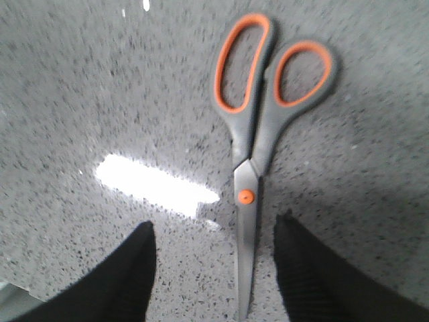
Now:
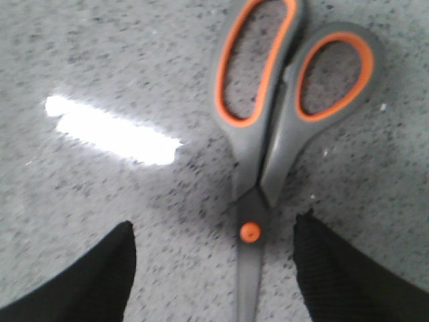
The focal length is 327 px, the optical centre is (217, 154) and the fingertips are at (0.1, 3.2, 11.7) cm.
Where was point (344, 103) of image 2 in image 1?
[314, 91]
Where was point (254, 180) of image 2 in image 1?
[247, 153]
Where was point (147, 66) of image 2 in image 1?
[166, 75]
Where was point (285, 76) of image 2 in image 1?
[266, 74]
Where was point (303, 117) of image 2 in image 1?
[282, 103]
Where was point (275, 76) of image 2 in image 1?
[258, 74]
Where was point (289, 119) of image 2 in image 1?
[271, 105]
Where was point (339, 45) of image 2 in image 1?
[308, 54]
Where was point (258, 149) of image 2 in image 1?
[248, 129]
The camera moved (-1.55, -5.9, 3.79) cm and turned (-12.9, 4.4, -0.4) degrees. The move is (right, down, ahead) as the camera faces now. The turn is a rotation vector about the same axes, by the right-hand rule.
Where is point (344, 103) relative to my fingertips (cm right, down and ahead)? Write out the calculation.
Same point in image 1: (314, 91)
Lens distortion: small
With the camera's turn undone = (314, 91) rotated by (12.9, -4.4, 0.4) degrees = (294, 13)
Shift in y = 13 - 103 = -90 px
Pixels from centre = 13 - 154 = -141 px
Depth = (focal length × move down - pixels from centre × move ahead) / shift = (327 × (-5.9) - (-141) × 3.79) / (-90) = (-1929.3 - (-534.39)) / (-90) = -1394.91 / (-90) = 15.5 cm
Right of the camera = (x - centre x) × depth / focal length = (344 - 217) × 15.5 / 327 = 6.0 cm
Down from the camera = (y - centre y) × depth / focal length = (103 - 154) × 15.5 / 327 = -2.4 cm
From the fingertips = (right, down, depth) - fingertips = (6.0, -2.4, 15.5) - (0.1, 3.2, 11.7) = (5.9, -5.6, 3.8) cm
If I closed now, would that point be between the fingertips? no
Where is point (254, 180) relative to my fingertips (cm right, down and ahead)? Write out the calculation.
Same point in image 1: (247, 153)
Lens distortion: small
With the camera's turn undone = (247, 153) rotated by (12.9, -4.4, 0.4) degrees = (222, 78)
Shift in y = 78 - 180 = -102 px
Pixels from centre = 78 - 154 = -76 px
Depth = (focal length × move down - pixels from centre × move ahead) / shift = (327 × (-5.9) - (-76) × 3.79) / (-102) = (-1929.3 - (-288.04)) / (-102) = -1641.26 / (-102) = 16.1 cm
Right of the camera = (x - centre x) × depth / focal length = (254 - 217) × 16.1 / 327 = 1.8 cm
Down from the camera = (y - centre y) × depth / focal length = (180 - 154) × 16.1 / 327 = 1.3 cm
From the fingertips = (right, down, depth) - fingertips = (1.8, 1.3, 16.1) - (0.1, 3.2, 11.7) = (1.7, -1.9, 4.4) cm
If I closed now, would that point be between the fingertips? no
